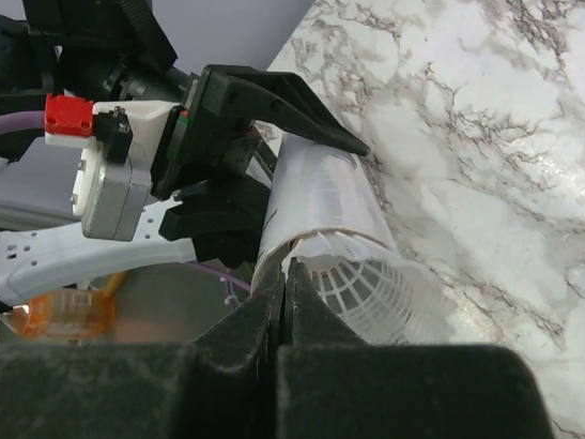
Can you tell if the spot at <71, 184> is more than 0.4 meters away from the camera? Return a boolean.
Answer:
True
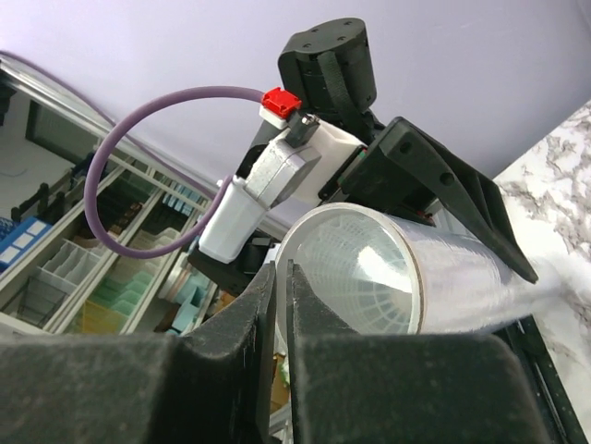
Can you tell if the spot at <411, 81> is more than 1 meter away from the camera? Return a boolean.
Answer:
False
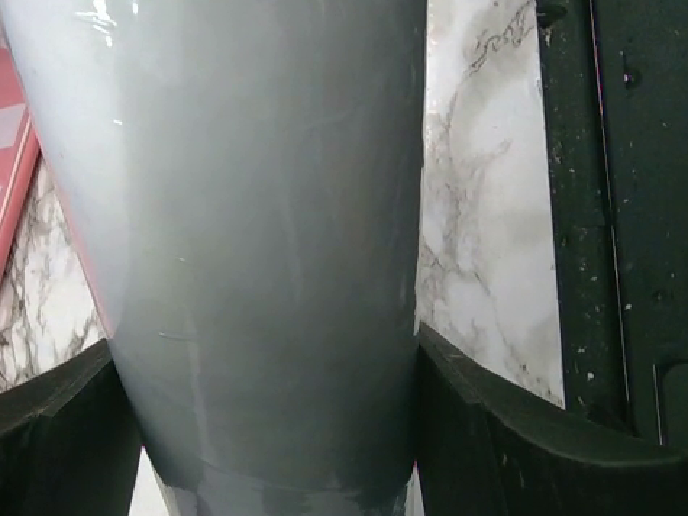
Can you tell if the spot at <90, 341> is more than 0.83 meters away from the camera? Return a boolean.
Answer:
False
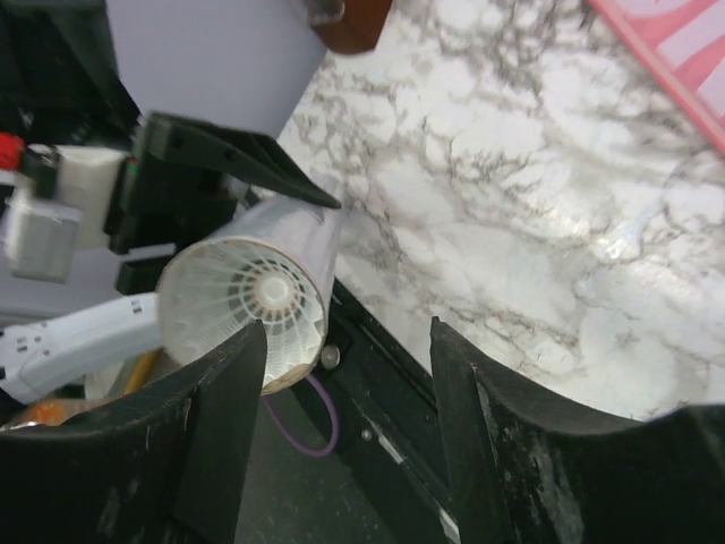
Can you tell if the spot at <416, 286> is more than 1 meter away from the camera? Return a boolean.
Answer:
False
